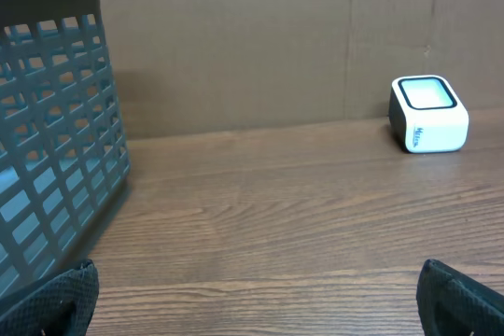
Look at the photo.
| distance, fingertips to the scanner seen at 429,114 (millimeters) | 450 |
